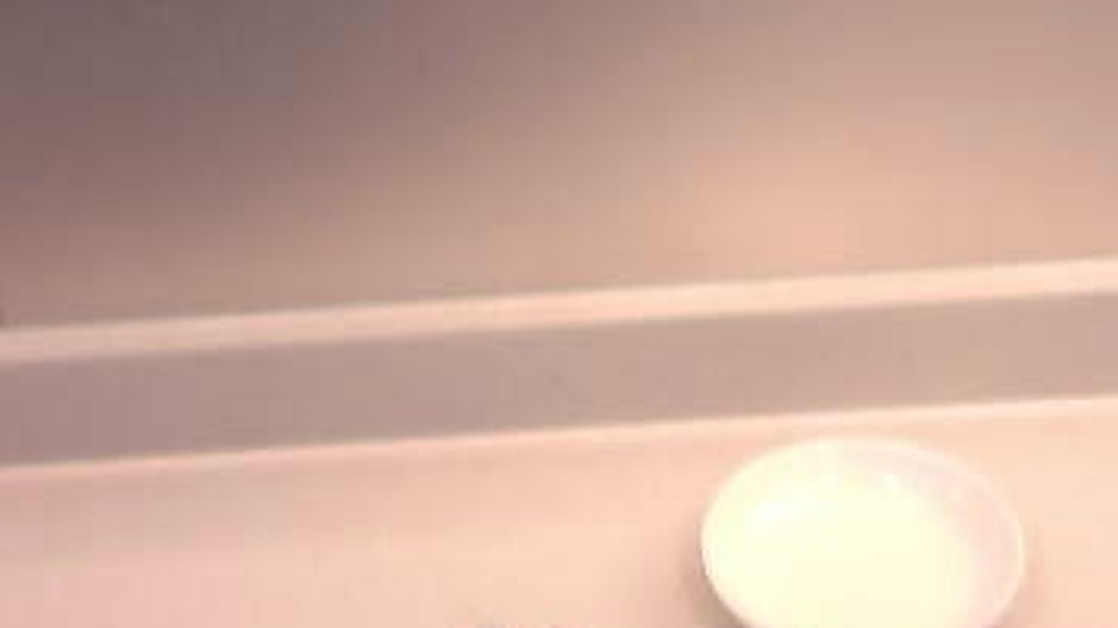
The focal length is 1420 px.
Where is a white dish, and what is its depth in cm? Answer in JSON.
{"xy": [863, 554], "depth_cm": 47.4}
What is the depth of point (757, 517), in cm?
48.2
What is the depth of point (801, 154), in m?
0.523
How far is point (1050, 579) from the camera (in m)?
0.465
